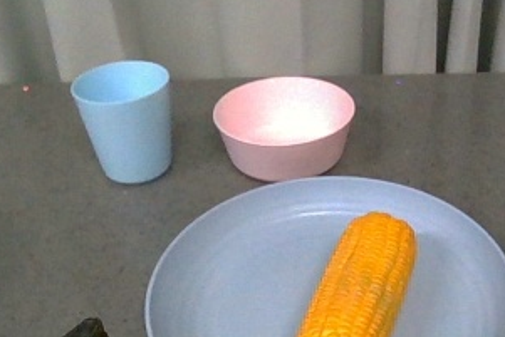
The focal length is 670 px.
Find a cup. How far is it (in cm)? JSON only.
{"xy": [128, 121], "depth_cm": 50.6}
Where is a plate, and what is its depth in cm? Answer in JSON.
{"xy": [232, 284], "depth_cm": 43.6}
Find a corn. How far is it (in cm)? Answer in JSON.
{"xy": [354, 305], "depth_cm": 36.1}
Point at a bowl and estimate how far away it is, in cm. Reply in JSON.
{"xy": [284, 126], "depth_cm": 59.9}
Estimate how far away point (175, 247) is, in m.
0.431
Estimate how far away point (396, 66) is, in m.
0.713
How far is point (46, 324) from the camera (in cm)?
42.0
